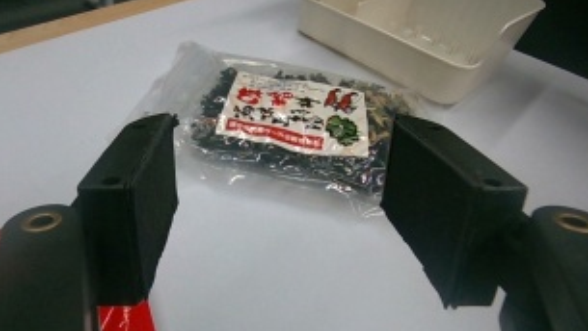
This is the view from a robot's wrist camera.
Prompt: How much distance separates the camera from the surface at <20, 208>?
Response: 26.3 cm

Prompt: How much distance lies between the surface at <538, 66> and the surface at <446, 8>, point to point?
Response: 15.0 cm

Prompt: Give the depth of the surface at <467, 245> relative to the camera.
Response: 8.5 cm

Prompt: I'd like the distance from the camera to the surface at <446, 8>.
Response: 51.7 cm

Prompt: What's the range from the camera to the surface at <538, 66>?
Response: 56.1 cm

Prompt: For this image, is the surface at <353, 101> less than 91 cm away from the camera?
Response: Yes

